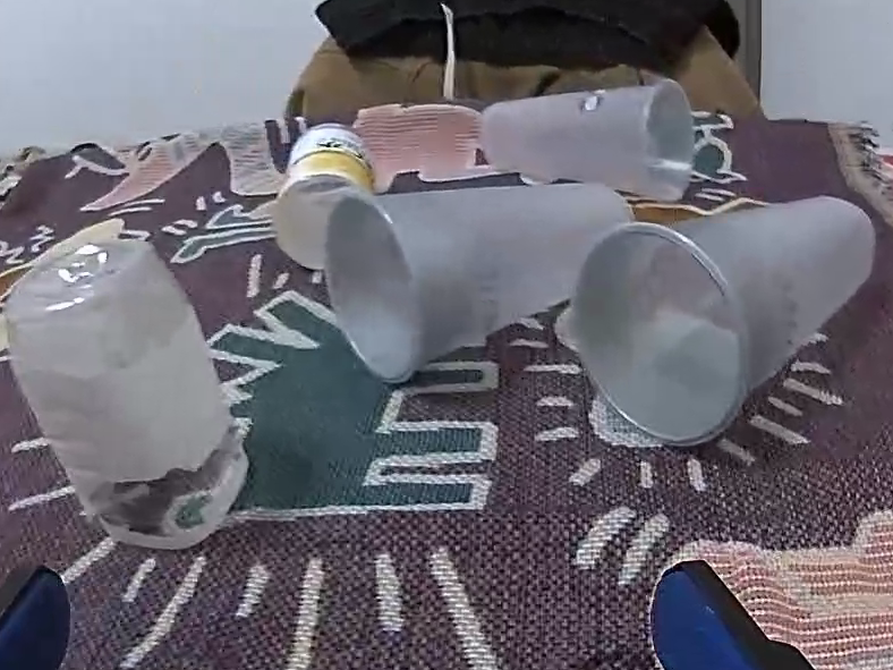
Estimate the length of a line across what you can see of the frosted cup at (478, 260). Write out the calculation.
True span ≈ 7.1 cm
Endpoints: (475, 188), (483, 340)
Apparent span = √((483 - 475)² + (340 - 188)²) = 152 px
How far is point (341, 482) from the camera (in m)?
0.276
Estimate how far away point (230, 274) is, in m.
0.448
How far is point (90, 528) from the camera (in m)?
0.271
